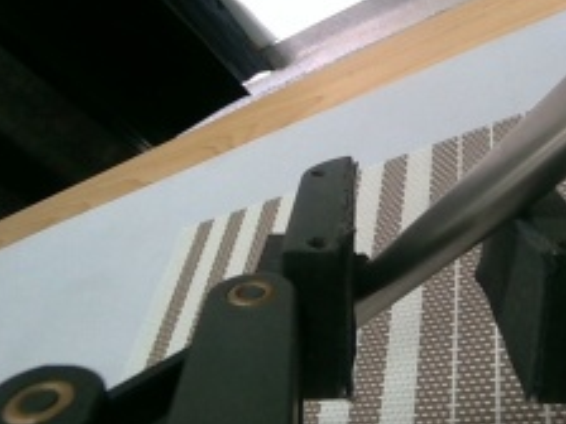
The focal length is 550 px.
Depth estimate for pixel (564, 367), please. I need it in centimeters. Digits only.
Answer: 7.5
distance from pixel (496, 347) to pixel (564, 367)? I need it in centimeters. Digits only.
Answer: 7.4
At what distance from the camera does pixel (160, 248) appear? I need it in centimeters. Digits only.
Answer: 30.9
How much distance separates the camera from pixel (496, 347)? I need it in centimeters. Digits only.
Answer: 14.5
I need the depth offset of pixel (170, 336) relative to pixel (506, 87), please. I need it in centimeters. Digits only.
Answer: 5.3
What distance is there between pixel (170, 336) and pixel (400, 316)? I need it in centimeters. Digits only.
Answer: 11.9
